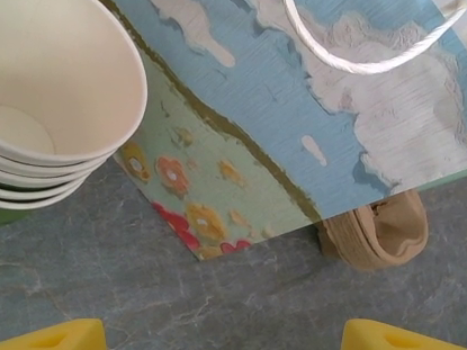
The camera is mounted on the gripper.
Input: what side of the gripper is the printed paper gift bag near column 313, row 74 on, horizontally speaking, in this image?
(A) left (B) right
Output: B
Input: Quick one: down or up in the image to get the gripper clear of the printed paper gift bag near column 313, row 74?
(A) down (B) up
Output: A
